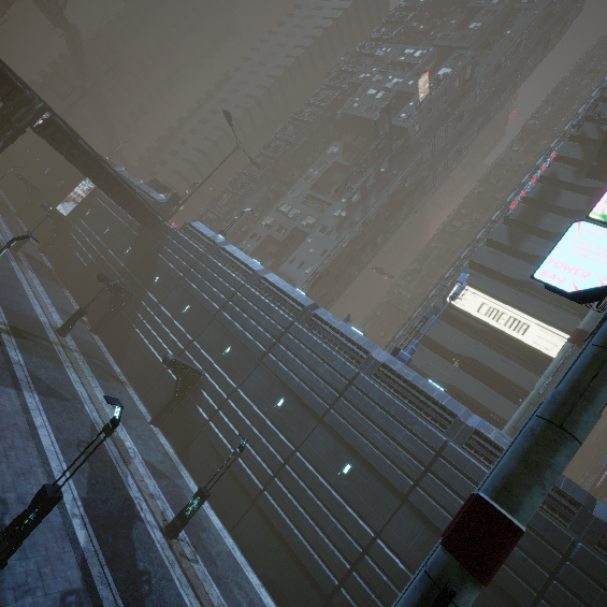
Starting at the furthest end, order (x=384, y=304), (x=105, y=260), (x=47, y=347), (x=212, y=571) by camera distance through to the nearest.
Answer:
(x=384, y=304) > (x=105, y=260) > (x=47, y=347) > (x=212, y=571)

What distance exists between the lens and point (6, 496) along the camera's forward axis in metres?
11.5

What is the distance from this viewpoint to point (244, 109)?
68468mm

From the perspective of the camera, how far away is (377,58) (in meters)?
54.6

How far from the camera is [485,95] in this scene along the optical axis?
180 ft

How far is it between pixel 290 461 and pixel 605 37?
110452 millimetres

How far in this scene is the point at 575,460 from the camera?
55076 mm

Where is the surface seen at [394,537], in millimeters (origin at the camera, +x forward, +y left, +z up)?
(16634, -4483, -11525)

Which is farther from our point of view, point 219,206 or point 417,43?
point 417,43

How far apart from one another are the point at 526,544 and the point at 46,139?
39009 millimetres

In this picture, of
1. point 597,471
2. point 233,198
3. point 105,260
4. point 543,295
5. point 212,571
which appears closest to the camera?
point 212,571

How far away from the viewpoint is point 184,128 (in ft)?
238

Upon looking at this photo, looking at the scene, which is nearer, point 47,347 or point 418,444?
point 418,444

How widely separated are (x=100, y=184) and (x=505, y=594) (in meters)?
38.0

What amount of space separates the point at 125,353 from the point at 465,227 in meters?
63.4

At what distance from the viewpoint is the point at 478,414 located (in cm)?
2901

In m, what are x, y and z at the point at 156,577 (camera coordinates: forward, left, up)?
(13.15, 5.76, -10.72)

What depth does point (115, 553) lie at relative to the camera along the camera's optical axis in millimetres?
12720

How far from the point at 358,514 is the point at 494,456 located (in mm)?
7580

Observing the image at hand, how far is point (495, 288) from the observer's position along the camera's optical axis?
32.1 meters

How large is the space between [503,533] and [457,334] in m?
27.9

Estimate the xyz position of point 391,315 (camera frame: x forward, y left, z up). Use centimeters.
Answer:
(6498, -1663, -231)

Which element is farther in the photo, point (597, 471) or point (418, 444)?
point (597, 471)
